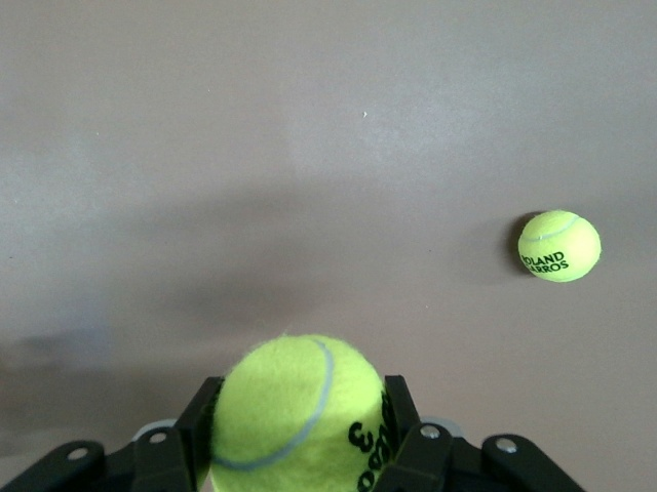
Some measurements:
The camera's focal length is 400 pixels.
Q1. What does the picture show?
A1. A black two-fingered gripper holds a tennis ball above a plain greyish surface, with another tennis ball lying further off.

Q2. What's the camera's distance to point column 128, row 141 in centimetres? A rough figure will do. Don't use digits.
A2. Thirty-nine centimetres.

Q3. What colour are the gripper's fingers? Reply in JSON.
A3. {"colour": "black"}

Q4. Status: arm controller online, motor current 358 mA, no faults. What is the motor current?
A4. 358 mA

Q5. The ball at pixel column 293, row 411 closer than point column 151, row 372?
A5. Yes.

